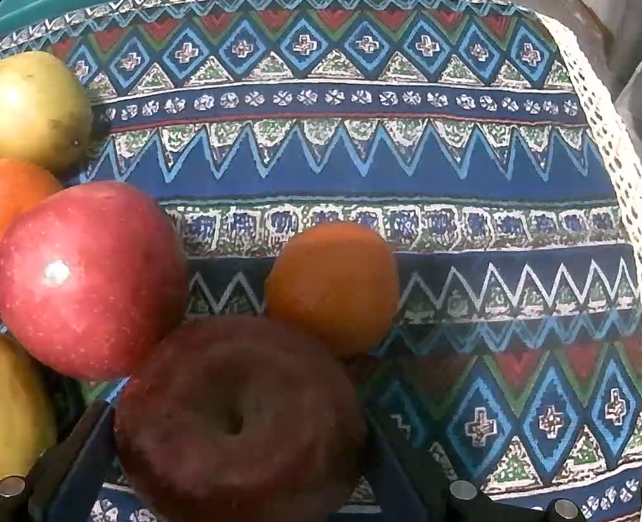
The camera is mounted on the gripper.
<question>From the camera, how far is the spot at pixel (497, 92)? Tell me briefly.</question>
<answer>198 millimeters.</answer>
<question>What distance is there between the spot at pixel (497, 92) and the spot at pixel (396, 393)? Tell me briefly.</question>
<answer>Somewhere around 175 millimeters.</answer>
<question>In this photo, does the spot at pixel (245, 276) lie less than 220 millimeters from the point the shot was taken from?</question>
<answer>yes</answer>
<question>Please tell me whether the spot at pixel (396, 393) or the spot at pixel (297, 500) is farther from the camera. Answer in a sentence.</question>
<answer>The spot at pixel (396, 393) is the more distant one.</answer>
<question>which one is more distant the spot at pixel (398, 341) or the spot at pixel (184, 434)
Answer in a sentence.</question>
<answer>It would be the spot at pixel (398, 341).</answer>
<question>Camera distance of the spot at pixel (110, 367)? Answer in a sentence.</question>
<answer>I'd estimate 103 millimeters.</answer>
